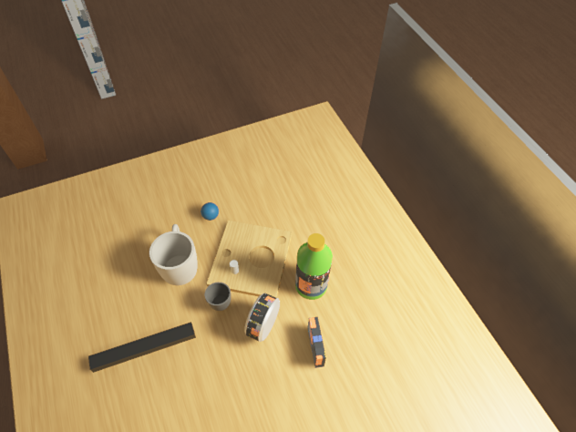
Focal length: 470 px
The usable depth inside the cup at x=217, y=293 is 0.04m.
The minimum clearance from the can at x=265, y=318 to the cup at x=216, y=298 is 0.06m.
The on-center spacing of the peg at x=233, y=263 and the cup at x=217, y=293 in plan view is 0.07m.
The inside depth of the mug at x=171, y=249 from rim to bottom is 0.08m.
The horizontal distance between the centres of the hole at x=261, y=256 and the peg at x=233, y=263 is 0.06m.
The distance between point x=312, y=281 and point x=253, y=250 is 0.18m.
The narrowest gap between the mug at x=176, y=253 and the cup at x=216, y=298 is 0.05m.
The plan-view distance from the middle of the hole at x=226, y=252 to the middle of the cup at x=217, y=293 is 0.11m.
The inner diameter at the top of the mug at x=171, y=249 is 0.08m.
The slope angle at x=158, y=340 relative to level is 1 degree.
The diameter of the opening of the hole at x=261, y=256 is 0.05m.
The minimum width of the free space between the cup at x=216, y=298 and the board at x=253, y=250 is 0.01m.
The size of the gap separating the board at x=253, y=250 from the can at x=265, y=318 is 0.02m.
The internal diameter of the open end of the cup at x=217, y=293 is 0.04m.
